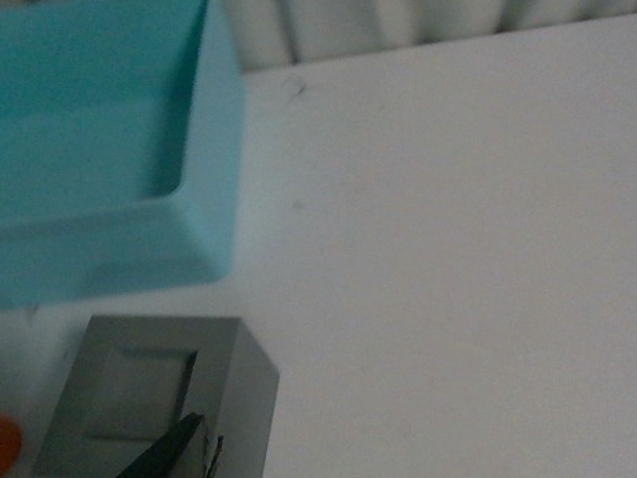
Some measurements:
Would packing the square-hole cube seen at <157, 404> away shrink the tally of items left of the gripper in the camera's view? yes
To push the square-hole cube seen at <157, 404> toward the gripper, which side of it should your hand go on, right or left, as seen from the camera? left
